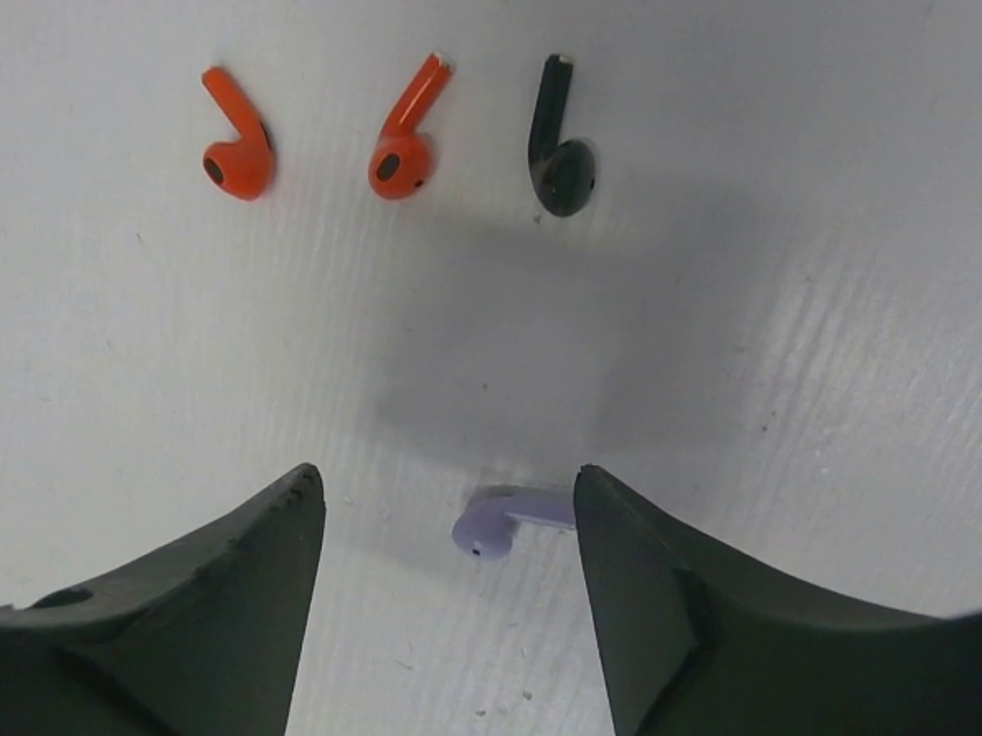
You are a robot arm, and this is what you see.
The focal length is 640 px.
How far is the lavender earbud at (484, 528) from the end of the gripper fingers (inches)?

Close to 1.1 inches.

